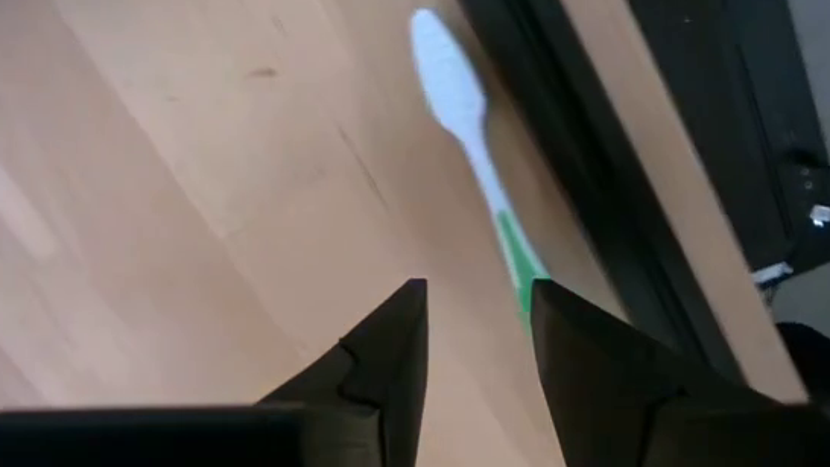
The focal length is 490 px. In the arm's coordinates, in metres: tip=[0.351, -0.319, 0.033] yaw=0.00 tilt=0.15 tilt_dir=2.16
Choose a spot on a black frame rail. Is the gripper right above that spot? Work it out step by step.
Black frame rail: pixel (593, 114)
Spot straight below the gripper: (485, 247)
Error right in the picture ≈ 0.026 m
Error up in the picture ≈ 0.039 m
Picture right, in the arm's axes = (cos(yaw), sin(yaw)) = (cos(0.00), sin(0.00)) = (1.000, 0.000)
Picture up, in the arm's axes = (-sin(yaw), cos(yaw)) = (0.000, 1.000)
Move = error right * picture right + error up * picture up = 0.026 * (1.000, 0.000) + 0.039 * (0.000, 1.000) = (0.026, 0.039) m
Target = tip + move = (0.351, -0.319) + (0.026, 0.039) = (0.377, -0.280) m
Length of the move = sqrt(0.026^2 + 0.039^2) = 0.047 m
Lined up (within 0.02 m)? 0.047 >= 0.02, so no
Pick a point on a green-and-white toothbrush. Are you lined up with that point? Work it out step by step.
Green-and-white toothbrush: pixel (476, 151)
Spot straight below the gripper: (485, 247)
Error right in the picture ≈ -0.003 m
Error up in the picture ≈ 0.029 m
Picture right, in the arm's axes = (cos(yaw), sin(yaw)) = (cos(0.00), sin(0.00)) = (1.000, 0.000)
Picture up, in the arm's axes = (-sin(yaw), cos(yaw)) = (0.000, 1.000)
Move = error right * picture right + error up * picture up = -0.003 * (1.000, 0.000) + 0.029 * (0.000, 1.000) = (-0.003, 0.029) m
Target = tip + move = (0.351, -0.319) + (-0.003, 0.029) = (0.348, -0.290) m
Length of the move = sqrt((-0.003)^2 + 0.029^2) = 0.029 m
Lined up (within 0.02 m)? 0.029 >= 0.02, so no
